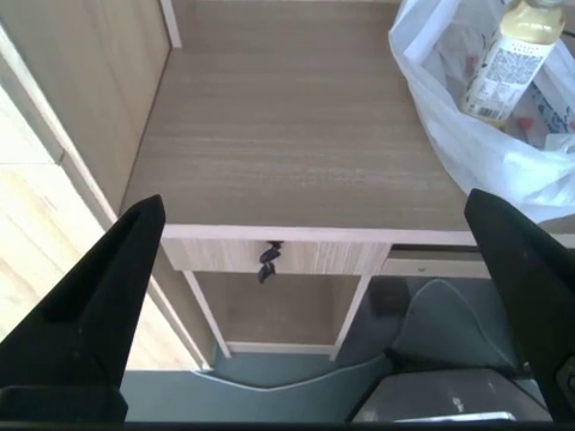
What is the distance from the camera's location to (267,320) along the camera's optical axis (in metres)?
0.921

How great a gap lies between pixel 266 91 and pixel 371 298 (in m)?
0.727

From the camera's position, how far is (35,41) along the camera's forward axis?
0.274m

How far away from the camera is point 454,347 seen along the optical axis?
997mm

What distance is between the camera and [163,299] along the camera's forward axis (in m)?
0.597

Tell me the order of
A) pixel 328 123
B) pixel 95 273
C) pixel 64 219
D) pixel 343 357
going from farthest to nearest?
pixel 343 357 → pixel 328 123 → pixel 64 219 → pixel 95 273

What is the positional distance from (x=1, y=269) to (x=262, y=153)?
365 millimetres

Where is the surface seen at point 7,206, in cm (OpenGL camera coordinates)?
(-27.4, 0.9, -36.9)

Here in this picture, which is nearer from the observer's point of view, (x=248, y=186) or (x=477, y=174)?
(x=477, y=174)

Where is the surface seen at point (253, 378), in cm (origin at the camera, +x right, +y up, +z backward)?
(-8.5, -40.2, -94.1)

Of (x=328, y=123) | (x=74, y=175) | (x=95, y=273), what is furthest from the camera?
(x=328, y=123)

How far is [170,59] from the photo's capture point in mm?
564

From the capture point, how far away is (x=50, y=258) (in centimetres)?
45.6

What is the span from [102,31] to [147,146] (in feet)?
0.445

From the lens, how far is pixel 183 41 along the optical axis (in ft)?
1.934

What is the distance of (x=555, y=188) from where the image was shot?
0.374 m

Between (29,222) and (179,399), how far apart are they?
0.678m

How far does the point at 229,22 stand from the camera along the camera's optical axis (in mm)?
627

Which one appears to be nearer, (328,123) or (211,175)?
(211,175)

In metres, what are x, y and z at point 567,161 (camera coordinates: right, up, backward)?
(0.245, 0.048, -0.346)

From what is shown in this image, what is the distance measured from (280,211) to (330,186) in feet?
0.215

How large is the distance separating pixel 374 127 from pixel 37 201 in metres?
0.387
